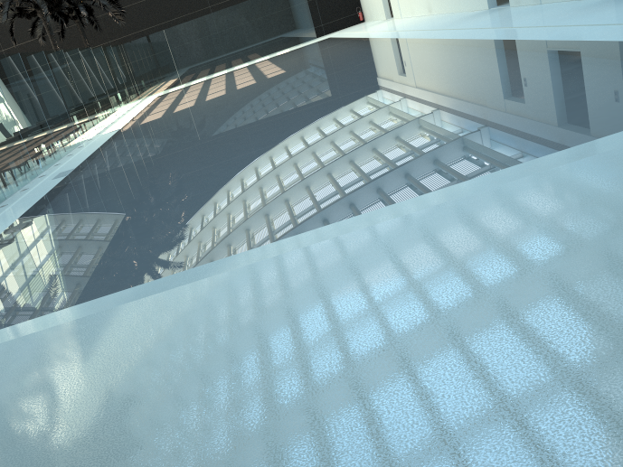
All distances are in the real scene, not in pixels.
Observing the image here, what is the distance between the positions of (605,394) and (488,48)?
12.6 m

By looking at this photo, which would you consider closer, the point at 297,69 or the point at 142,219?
the point at 142,219

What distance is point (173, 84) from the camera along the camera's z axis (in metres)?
41.4

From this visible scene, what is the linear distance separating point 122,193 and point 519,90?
5.54 metres

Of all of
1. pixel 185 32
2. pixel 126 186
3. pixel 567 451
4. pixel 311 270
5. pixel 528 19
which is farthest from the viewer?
pixel 185 32

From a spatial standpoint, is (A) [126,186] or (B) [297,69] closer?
(A) [126,186]

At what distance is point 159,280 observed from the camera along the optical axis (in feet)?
20.5

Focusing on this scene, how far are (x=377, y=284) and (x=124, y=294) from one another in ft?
7.92

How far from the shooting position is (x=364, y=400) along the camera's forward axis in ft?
10.6

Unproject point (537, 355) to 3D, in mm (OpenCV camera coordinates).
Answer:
(905, 488, 3192)

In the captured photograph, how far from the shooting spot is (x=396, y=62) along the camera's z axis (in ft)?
57.2

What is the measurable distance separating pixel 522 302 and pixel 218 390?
1.49 m

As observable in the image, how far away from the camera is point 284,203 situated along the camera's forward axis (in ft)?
25.0

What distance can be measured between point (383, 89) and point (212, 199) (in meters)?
5.54

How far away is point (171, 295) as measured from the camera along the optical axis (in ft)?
18.3

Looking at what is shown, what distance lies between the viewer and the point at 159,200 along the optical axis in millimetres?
9987

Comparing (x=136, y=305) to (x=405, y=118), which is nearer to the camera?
(x=136, y=305)

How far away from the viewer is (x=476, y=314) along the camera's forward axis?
3.75 metres

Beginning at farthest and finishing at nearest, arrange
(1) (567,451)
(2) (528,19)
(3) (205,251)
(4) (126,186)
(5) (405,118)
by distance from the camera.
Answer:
(2) (528,19) > (4) (126,186) > (5) (405,118) > (3) (205,251) > (1) (567,451)

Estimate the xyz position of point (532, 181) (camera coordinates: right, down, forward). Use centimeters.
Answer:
(150, -33, 568)

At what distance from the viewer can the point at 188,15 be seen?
1658 inches

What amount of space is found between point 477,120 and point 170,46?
3450 cm

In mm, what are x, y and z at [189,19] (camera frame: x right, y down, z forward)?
(-6179, -10484, 42154)
